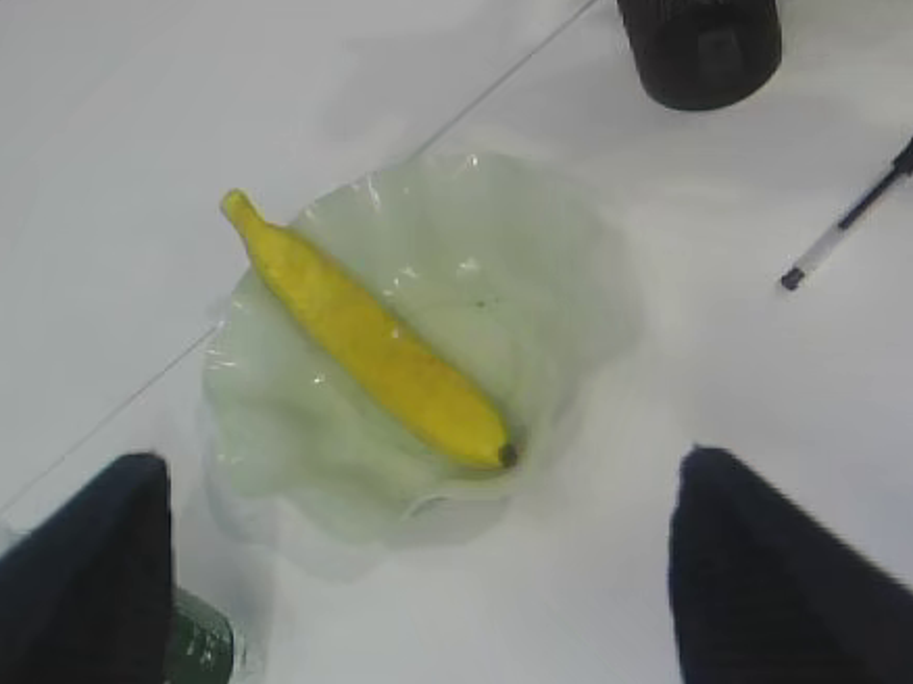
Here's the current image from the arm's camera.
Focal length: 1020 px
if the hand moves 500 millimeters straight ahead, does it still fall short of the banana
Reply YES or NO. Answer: NO.
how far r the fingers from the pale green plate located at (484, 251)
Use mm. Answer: Around 446 millimeters.
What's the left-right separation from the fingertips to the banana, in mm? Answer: Left 2 millimeters.
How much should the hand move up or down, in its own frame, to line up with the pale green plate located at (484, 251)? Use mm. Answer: Down 127 millimeters.
